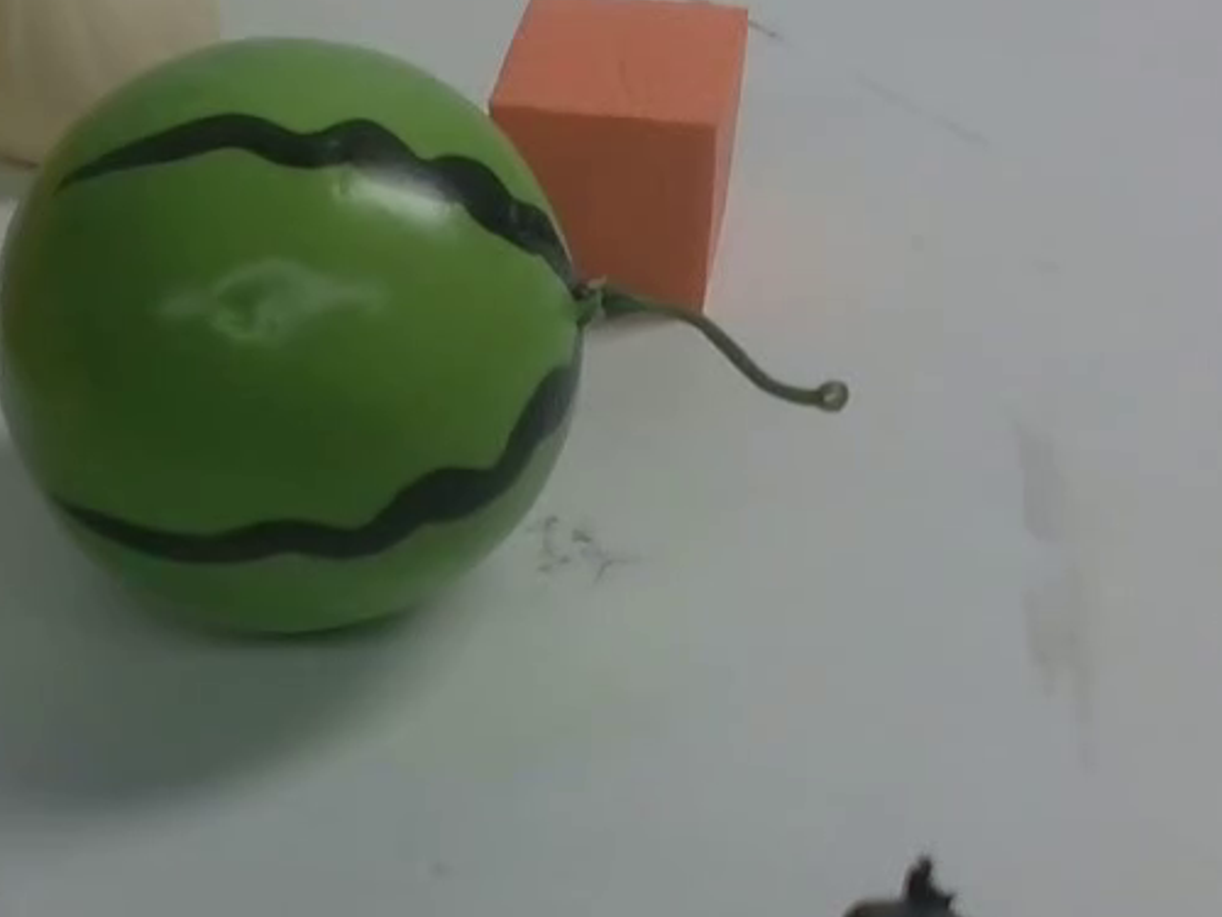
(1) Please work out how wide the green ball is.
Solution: I'd put it at 6.9 cm.
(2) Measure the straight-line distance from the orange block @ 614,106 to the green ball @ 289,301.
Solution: Approximately 9.1 cm.
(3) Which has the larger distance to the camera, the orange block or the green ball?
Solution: I think the orange block.
